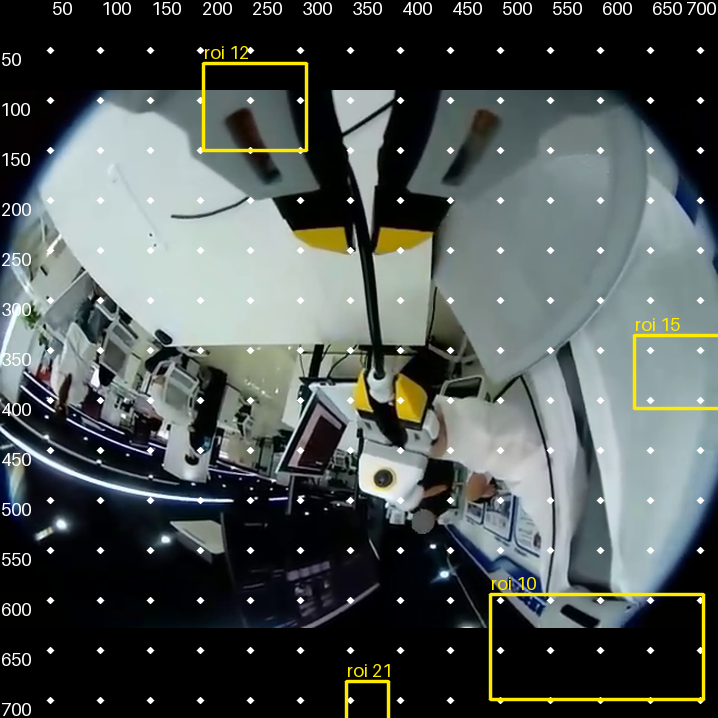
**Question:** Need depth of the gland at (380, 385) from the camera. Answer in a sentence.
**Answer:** Its depth is about 17.7 cm.

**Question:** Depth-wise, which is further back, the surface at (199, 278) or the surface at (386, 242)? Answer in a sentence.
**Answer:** It's the surface at (199, 278).

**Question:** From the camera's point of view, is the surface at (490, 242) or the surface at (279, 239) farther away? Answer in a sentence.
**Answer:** The surface at (279, 239) is the farther one.

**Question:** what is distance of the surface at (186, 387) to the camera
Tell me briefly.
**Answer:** Roughly 227.3 cm.

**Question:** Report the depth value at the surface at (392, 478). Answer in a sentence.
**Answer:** The surface at (392, 478) sits about 24.1 cm away.

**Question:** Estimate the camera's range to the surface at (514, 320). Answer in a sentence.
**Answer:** It's roughly 25.0 cm from the lens.

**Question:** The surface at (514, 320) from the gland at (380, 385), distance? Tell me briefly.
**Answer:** About 20.7 cm, straight-line.

